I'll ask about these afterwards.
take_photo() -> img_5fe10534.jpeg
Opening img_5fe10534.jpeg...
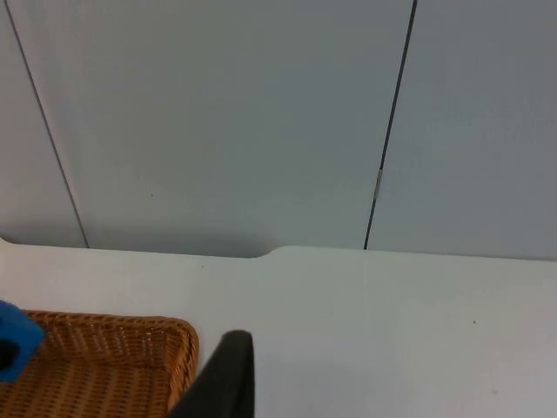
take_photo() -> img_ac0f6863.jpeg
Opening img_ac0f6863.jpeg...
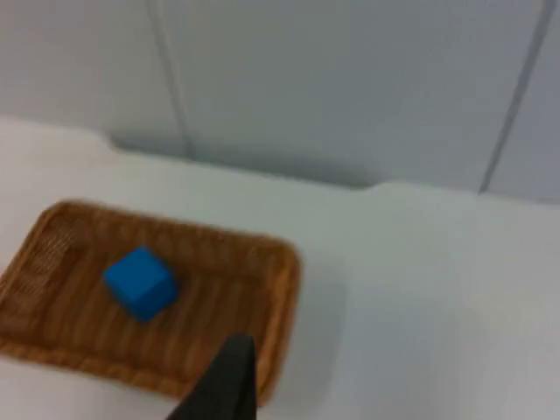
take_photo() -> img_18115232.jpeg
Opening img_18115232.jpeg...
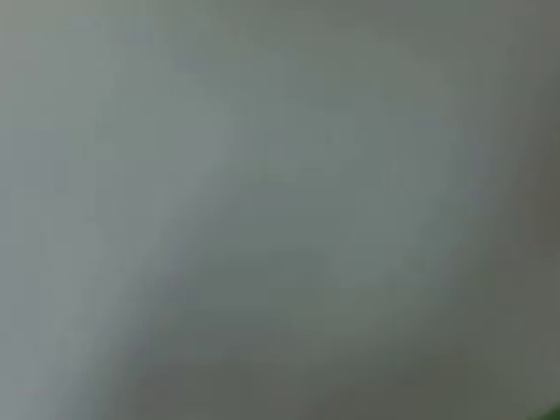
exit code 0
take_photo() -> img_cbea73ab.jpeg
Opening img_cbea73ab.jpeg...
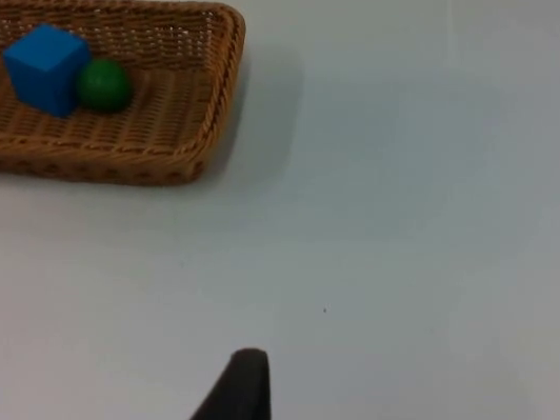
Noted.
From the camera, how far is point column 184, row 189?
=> 53.0 cm
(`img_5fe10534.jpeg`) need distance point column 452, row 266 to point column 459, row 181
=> 14.2 cm
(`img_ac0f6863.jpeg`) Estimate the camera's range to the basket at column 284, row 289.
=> 53.8 cm
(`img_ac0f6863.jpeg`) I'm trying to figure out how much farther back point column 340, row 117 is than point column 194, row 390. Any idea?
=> 56.8 cm
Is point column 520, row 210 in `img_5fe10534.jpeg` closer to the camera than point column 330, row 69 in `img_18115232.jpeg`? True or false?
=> false
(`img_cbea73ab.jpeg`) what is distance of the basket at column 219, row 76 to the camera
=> 53.4 cm
